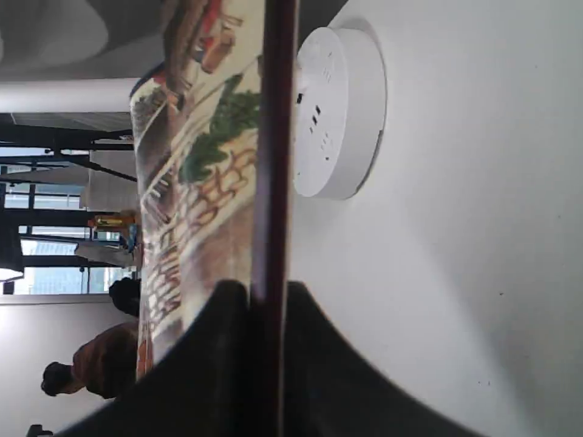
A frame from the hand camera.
Input: Please tell me the depth of point 461,229 as seen from the camera. I need it in cm.
Output: Approximately 32.8 cm.
Input: Of point 98,280 and point 93,68, which has the smaller depth?
Output: Point 93,68 is nearer the lens.
Input: How far does point 215,338 lie from the point of view of this shot? I need it in cm.
Output: Looks like 9.0 cm.
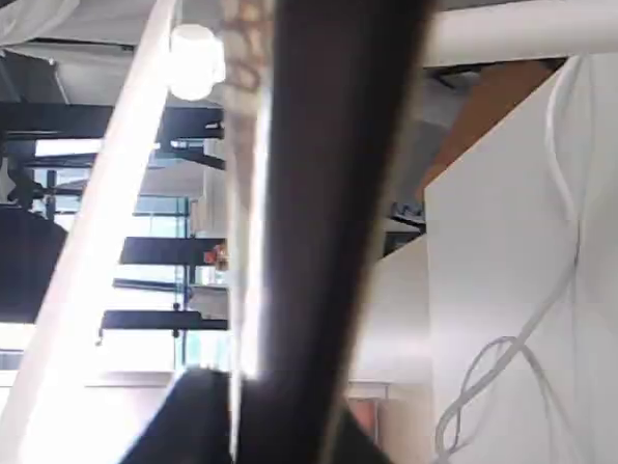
Input: Please tell me the depth of point 482,332 as seen from the camera. I need it in cm.
Output: Approximately 95.7 cm.
Input: Of point 119,18 and point 327,397, which has the smaller depth?
Output: Point 327,397 is nearer the lens.
Input: How far does point 125,192 lie from the point of view of this shot? I need it in cm.
Output: Looks like 35.1 cm.
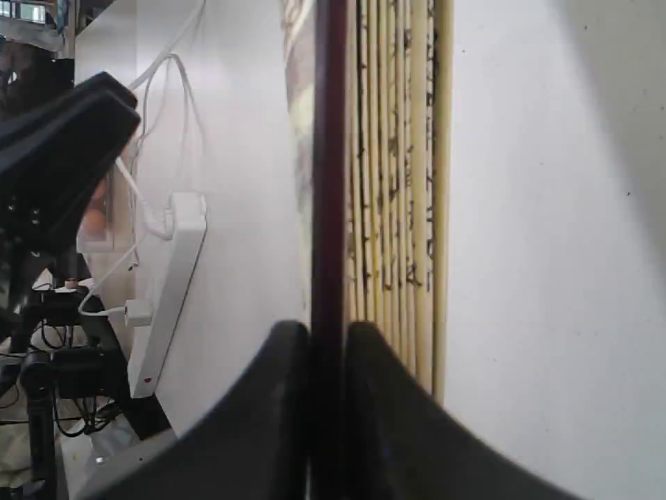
Input: Please tell me the depth of point 508,100 as seen from the camera. I need it in cm.
Output: Approximately 25.8 cm.
Input: Of point 625,371 and the white power strip at 171,292, which has the smaller depth?
Output: Point 625,371 is nearer the lens.
Input: How far does point 463,405 lie from the point of view of this shot? I need it in cm.
Output: Looks like 29.3 cm.
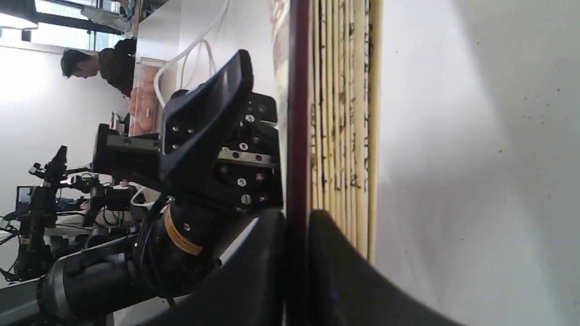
Input: Please tell me the depth of point 405,133 as seen from the camera. I need it in cm.
Output: Approximately 27.7 cm.
Input: Of point 379,152 and point 508,258, which has the smaller depth?
Output: Point 508,258 is nearer the lens.
Input: How far does point 418,40 lie from the point of view of this shot? I need it in cm.
Output: Looks like 27.1 cm.
